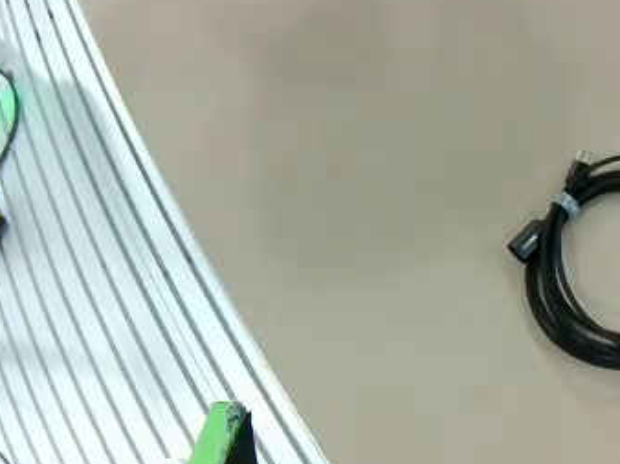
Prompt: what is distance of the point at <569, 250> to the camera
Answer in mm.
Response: 454mm

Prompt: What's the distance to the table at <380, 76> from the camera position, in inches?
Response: 21.3in

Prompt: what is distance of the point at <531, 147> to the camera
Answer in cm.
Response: 48.8cm

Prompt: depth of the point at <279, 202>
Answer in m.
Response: 0.525m

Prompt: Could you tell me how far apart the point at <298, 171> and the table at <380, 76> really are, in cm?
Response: 10.6cm

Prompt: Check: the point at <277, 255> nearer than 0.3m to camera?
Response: no

